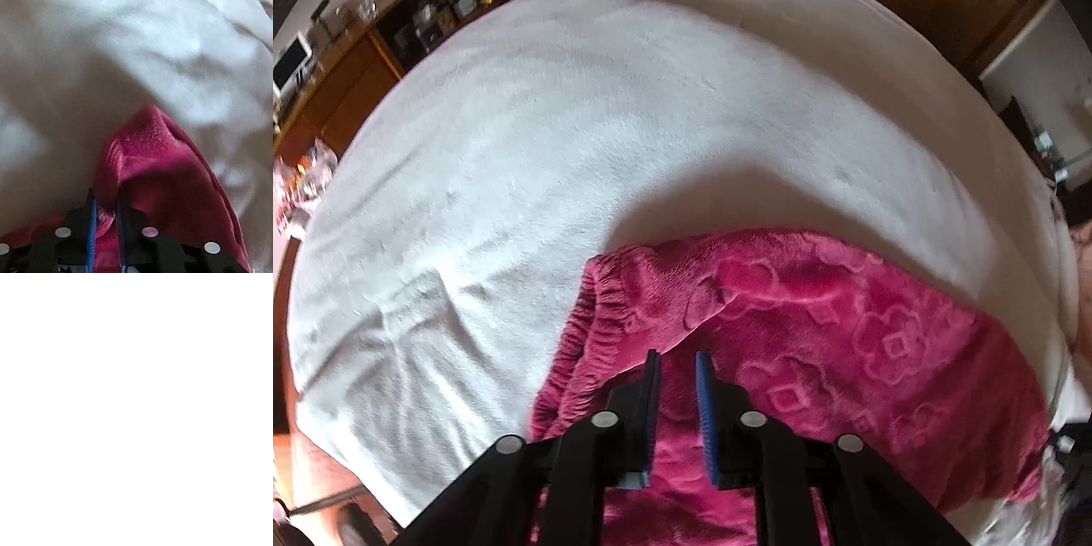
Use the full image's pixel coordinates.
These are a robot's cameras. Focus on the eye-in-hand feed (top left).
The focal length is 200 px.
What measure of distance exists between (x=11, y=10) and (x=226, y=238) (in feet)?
0.785

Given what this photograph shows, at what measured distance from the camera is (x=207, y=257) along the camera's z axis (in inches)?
2.59

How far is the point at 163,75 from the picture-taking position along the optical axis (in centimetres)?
14.1

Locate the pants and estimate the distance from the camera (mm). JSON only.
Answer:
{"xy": [154, 155], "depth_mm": 121}

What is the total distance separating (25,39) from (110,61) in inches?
2.72

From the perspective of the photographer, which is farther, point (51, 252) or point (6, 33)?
point (6, 33)

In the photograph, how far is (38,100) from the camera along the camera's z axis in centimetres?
12.9

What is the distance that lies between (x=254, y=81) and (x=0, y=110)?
0.218 m

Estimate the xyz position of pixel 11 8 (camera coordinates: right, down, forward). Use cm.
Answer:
(-9.7, -11.0, 11.8)

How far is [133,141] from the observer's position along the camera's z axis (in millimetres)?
115

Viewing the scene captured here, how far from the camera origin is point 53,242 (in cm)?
6.7

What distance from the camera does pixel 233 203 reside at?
5.80 inches

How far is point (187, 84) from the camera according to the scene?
146 millimetres

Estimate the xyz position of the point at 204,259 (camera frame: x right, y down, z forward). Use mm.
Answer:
(29, 47, 66)

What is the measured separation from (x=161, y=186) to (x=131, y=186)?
0.020 m

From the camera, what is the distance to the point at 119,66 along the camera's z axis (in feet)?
0.443

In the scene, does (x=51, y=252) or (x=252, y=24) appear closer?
(x=51, y=252)
